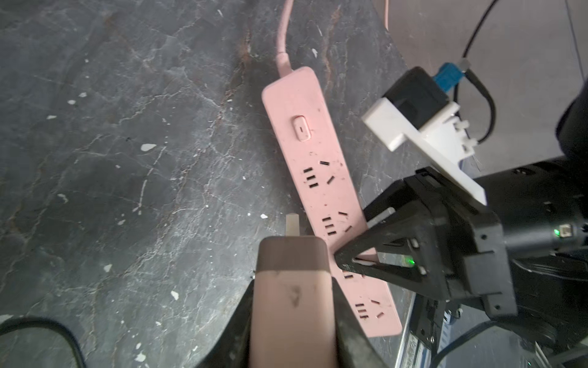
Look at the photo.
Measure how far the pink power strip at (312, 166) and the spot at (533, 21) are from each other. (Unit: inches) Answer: 16.7
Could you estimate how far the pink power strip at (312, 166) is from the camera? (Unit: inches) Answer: 6.3
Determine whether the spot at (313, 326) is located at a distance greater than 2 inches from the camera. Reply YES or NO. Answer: YES.
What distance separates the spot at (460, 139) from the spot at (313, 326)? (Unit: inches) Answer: 5.9
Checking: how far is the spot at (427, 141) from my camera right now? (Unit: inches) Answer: 5.2
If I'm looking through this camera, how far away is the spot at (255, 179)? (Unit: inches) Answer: 7.5
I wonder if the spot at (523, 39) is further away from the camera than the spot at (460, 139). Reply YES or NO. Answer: YES.
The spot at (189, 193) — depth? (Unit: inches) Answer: 6.2
